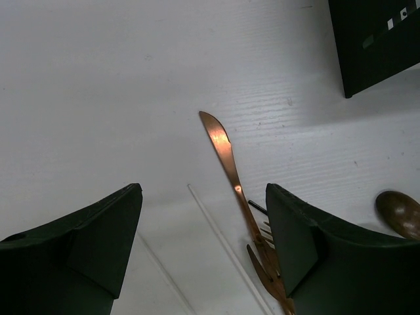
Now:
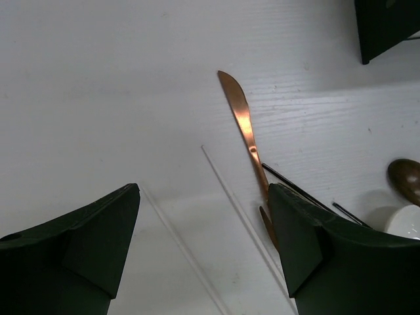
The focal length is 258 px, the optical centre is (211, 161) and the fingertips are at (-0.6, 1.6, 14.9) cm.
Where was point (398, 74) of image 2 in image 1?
[381, 107]
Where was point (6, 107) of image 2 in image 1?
out of view
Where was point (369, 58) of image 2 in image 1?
[352, 92]
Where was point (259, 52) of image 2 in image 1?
[242, 90]
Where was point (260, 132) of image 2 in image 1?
[245, 170]
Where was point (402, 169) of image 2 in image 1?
[390, 202]
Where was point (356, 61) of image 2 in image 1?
[339, 95]
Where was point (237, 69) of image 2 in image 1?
[221, 108]
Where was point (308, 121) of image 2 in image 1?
[294, 156]
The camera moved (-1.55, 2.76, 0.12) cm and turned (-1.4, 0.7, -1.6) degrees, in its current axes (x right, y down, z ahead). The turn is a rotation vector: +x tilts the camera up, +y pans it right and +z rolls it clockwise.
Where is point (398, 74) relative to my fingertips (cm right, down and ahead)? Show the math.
In image 1: (381, 107)
Lens distortion: small
With the camera's turn undone = (381, 107) rotated by (1.4, -0.7, 1.6) degrees = (379, 106)
Shift in y = 106 - 74 = 32 px
Pixels from centre = 106 - 161 = -55 px
Depth = (focal length × move down - pixels from centre × move ahead) / shift = (258 × 2.76 - (-55) × 0.12) / 32 = (712.08 - (-6.6)) / 32 = 718.68 / 32 = 22.5 cm
Right of the camera ≈ 16.5 cm
Down from the camera ≈ -7.7 cm
From the fingertips = (right, down, depth) - fingertips = (16.5, -7.7, 22.5) - (-0.6, 1.6, 14.9) = (17.1, -9.3, 7.6) cm
Would the fingertips close on that exact spot? no
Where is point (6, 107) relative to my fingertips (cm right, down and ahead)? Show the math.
In image 1: out of view, so can't triangulate
Estimated depth ≈ 22.0 cm
Right of the camera ≈ -17.8 cm
Down from the camera ≈ -4.6 cm
From the fingertips = (right, down, depth) - fingertips = (-17.8, -4.6, 22.0) - (-0.6, 1.6, 14.9) = (-17.2, -6.2, 7.1) cm
Would the fingertips close on that exact spot? no
